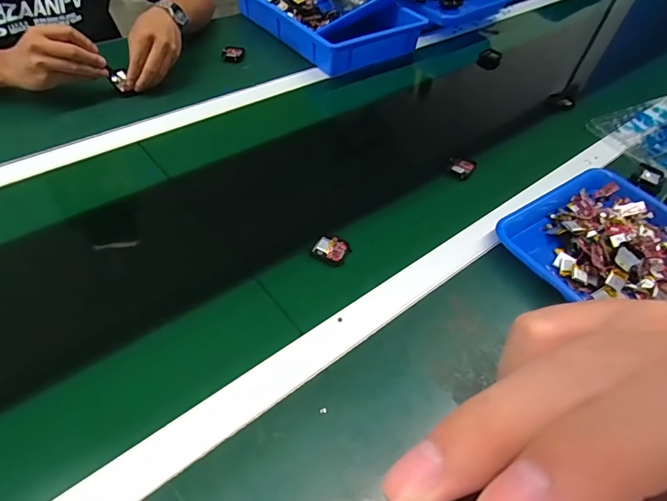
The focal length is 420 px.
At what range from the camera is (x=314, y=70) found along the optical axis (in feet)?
2.552

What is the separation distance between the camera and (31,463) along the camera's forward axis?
15.29 inches

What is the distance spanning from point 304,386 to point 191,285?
66.2 centimetres

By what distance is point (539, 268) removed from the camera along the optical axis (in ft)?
1.610

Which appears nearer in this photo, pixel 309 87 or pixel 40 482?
pixel 40 482

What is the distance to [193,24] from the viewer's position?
2.749 ft

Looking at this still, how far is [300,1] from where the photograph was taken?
0.889 metres

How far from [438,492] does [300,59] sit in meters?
0.844

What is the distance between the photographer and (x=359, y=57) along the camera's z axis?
0.773m

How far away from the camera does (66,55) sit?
0.611m

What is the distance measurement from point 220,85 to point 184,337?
472mm

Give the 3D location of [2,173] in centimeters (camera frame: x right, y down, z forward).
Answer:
(-43.7, -10.2, 55.9)

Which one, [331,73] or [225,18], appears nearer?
[331,73]

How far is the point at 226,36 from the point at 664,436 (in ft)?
3.171

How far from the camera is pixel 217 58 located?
807 millimetres

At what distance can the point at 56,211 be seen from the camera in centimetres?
91.1

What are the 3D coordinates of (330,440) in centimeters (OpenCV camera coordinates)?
(-0.3, 16.5, 36.9)

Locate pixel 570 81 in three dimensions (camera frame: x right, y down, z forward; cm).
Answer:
(86.1, -61.3, 153.8)

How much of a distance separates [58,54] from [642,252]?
829 millimetres

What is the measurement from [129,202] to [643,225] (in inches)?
37.24

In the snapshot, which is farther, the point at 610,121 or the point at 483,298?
the point at 610,121

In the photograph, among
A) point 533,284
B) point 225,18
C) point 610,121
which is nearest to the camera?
point 533,284

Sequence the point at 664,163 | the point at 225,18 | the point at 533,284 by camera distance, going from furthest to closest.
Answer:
the point at 225,18 → the point at 664,163 → the point at 533,284
